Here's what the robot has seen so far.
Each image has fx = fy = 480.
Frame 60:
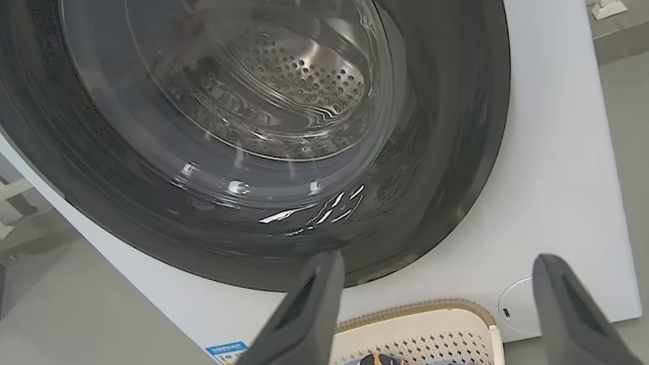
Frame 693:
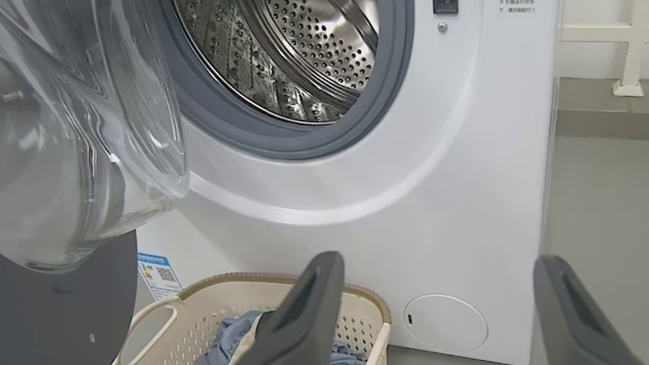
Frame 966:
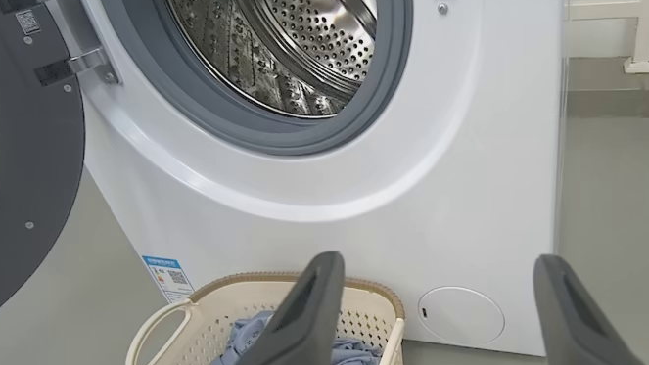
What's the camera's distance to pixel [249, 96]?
about 598mm
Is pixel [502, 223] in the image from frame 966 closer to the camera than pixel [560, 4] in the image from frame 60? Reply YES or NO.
NO
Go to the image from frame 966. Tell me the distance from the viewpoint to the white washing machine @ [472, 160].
about 435mm
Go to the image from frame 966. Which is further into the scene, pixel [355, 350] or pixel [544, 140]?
pixel [355, 350]
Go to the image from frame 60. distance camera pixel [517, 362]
about 564mm
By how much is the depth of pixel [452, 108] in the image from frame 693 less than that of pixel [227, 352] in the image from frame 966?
208mm
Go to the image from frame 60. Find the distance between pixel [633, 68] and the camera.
about 971mm
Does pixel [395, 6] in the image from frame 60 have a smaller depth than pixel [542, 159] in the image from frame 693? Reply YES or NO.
YES
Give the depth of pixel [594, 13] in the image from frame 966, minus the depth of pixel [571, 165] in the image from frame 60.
608mm
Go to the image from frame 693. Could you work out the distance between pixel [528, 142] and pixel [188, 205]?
about 421mm
